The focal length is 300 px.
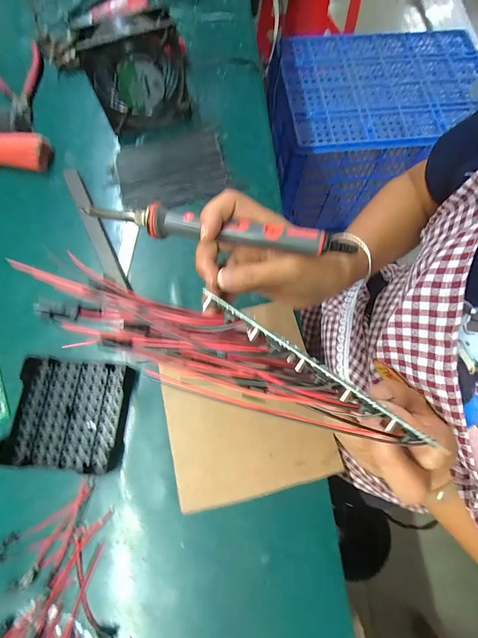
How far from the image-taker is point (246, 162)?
0.44m

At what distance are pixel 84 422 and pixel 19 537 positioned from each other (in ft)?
0.39

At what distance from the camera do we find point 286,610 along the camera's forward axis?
0.28m

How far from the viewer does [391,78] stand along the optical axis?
3.072 feet

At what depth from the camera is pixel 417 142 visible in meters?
0.85

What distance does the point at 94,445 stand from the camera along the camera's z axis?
324 millimetres

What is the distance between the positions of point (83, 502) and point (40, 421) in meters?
0.10

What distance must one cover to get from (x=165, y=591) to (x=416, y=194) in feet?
1.63

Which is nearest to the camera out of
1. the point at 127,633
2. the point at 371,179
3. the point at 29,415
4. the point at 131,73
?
the point at 127,633

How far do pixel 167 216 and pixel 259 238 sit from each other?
0.07 m

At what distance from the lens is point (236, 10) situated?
51.3 cm

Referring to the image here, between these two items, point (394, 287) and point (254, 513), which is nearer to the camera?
point (254, 513)

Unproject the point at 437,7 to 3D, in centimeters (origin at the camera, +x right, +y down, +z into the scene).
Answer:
(101.8, -159.5, 155.4)

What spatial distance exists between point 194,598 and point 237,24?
786 millimetres

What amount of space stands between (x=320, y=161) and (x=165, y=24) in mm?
618

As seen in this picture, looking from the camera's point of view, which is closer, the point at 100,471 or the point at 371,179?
the point at 100,471

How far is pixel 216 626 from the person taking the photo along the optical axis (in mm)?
283

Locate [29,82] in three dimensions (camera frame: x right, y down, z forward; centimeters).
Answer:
(-31.7, -35.9, 46.0)

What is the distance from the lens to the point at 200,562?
0.975ft

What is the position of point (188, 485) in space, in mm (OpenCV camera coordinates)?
(-50, 166, 303)

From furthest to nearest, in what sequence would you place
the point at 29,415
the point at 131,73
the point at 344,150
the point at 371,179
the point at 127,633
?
the point at 371,179 > the point at 344,150 > the point at 131,73 > the point at 29,415 > the point at 127,633

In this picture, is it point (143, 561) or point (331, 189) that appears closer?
point (143, 561)

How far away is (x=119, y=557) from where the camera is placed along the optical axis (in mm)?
299
